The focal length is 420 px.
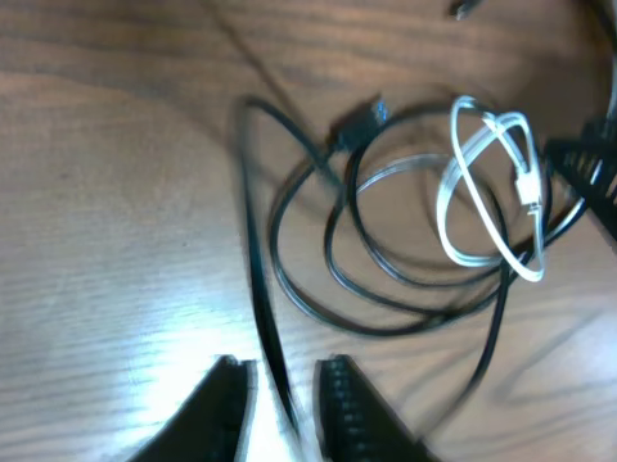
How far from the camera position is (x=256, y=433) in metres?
0.25

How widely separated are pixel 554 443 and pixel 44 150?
41.0cm

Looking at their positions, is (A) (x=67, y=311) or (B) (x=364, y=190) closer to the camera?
(A) (x=67, y=311)

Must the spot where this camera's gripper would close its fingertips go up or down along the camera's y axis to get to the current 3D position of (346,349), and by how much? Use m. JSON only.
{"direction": "down", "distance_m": 0.041}

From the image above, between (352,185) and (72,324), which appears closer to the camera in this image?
(72,324)

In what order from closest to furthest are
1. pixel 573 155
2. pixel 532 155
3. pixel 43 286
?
1. pixel 43 286
2. pixel 573 155
3. pixel 532 155

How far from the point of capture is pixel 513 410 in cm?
31.9

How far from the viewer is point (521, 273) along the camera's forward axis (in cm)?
30.4

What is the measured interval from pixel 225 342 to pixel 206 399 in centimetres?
17.4

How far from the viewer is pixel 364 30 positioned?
0.24 m

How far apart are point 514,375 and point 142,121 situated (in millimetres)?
308

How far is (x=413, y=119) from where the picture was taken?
261mm

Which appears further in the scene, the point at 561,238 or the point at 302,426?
the point at 561,238

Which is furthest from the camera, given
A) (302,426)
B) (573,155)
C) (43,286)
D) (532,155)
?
(532,155)

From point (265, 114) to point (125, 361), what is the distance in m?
0.15

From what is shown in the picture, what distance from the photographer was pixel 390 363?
277 millimetres

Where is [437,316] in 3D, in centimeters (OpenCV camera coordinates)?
(8.6, 5.7, 28.5)

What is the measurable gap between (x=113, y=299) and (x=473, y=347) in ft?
0.78

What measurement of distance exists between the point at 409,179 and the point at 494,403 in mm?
182

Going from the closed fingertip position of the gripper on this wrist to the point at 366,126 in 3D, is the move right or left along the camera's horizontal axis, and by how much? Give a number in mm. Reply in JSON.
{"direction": "right", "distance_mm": 41}

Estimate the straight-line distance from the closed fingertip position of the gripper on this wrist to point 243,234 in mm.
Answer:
146

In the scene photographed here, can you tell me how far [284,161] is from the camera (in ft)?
0.78

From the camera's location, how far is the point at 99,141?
0.20 metres

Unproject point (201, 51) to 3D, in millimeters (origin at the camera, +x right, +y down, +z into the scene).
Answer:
(-56, -94, 215)

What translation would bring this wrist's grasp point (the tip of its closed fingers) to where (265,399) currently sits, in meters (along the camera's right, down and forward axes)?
(-0.020, 0.068, 0.155)

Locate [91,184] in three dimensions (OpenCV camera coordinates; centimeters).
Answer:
(-10.9, -2.4, 20.4)

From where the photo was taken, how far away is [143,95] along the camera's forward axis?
0.21 metres
